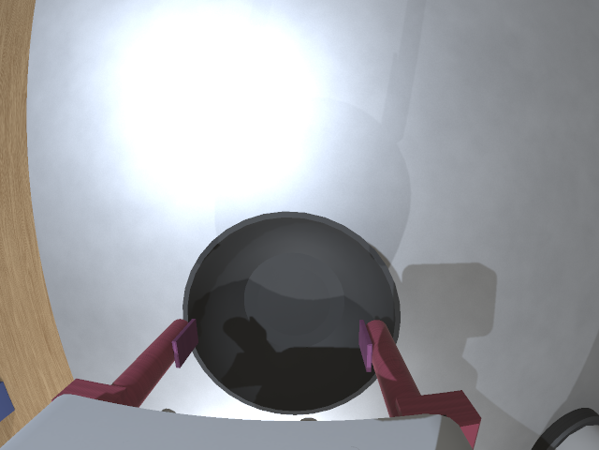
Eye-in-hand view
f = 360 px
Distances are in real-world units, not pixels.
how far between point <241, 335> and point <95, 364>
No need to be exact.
14 centimeters.
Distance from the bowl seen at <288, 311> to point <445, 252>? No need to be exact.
11 centimeters.
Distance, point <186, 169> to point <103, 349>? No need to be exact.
16 centimeters.
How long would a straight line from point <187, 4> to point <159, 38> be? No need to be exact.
3 centimeters.
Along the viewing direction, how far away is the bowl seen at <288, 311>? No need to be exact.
22 centimeters.
